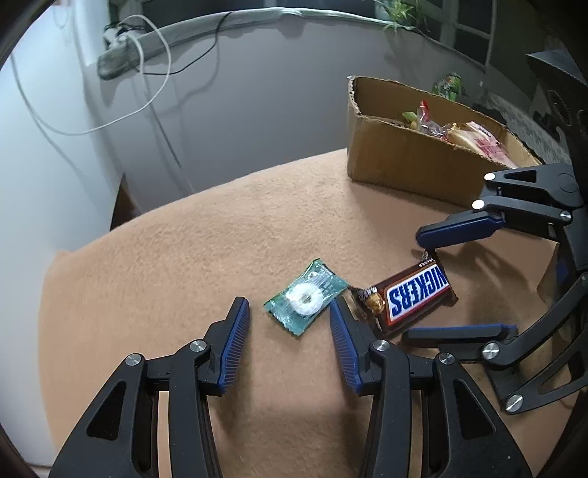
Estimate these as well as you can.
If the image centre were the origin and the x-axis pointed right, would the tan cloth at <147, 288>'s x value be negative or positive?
Negative
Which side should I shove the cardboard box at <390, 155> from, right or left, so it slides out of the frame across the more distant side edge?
Right
